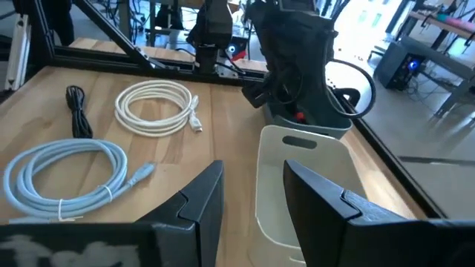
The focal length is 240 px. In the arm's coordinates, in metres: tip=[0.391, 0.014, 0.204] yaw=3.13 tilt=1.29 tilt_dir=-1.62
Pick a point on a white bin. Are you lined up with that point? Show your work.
White bin: at (273, 188)
Spot straight below the gripper: below the picture
Gap right in the picture ≈ 0.078 m
Gap up in the picture ≈ 0.181 m
Picture right, in the arm's axes = (cos(yaw), sin(yaw)) = (cos(3.13), sin(3.13)) = (-1.000, 0.012)
Picture up, in the arm's axes = (-sin(yaw), cos(yaw)) = (-0.012, -1.000)
Move = gap right × picture right + gap up × picture up = 0.078 × (-1.000, 0.012) + 0.181 × (-0.012, -1.000) = (-0.080, -0.180) m
Goal = tip + move = (0.391, 0.014) + (-0.080, -0.180) = (0.311, -0.166) m
Length of the move = √((-0.080)² + (-0.180)²) = 0.197 m
Lined up (within 0.02 m)? 0.197 ≥ 0.02, so no
